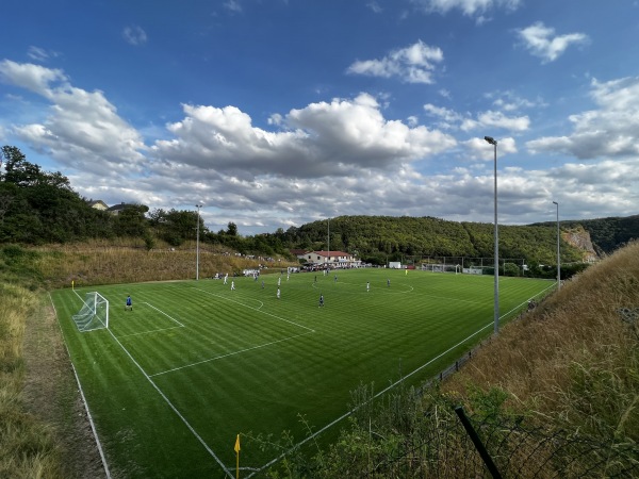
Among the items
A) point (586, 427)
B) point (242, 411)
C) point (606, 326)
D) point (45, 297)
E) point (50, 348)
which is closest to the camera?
point (586, 427)

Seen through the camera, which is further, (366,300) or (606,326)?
(366,300)

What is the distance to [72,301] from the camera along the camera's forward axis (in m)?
31.2

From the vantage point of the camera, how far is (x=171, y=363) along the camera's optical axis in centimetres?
1549

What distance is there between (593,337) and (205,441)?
1049 cm

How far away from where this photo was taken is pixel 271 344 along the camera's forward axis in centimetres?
1852

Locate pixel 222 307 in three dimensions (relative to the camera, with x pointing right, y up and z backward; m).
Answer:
(-8.78, -6.09, -28.64)

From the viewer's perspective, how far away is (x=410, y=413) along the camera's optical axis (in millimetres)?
6129

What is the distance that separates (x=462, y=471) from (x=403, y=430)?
6.02 feet

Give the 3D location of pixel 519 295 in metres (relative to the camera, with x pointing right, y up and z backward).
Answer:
(24.97, -6.99, -39.75)

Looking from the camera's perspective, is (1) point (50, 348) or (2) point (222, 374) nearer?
(2) point (222, 374)

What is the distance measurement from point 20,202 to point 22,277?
2338 cm

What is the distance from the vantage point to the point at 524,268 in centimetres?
6656

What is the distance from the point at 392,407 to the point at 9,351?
17.7 metres

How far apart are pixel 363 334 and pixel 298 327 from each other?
4595mm

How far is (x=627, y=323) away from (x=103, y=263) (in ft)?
188

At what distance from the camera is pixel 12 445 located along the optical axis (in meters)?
7.91

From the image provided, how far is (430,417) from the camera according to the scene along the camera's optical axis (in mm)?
5336

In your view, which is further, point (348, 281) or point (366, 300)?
point (348, 281)

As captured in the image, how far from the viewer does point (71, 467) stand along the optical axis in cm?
839

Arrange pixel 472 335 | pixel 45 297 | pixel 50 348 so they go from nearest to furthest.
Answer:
pixel 50 348 → pixel 472 335 → pixel 45 297

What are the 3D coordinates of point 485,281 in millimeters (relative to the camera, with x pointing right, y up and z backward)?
(28527, -7246, -54750)

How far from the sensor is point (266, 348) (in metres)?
17.8
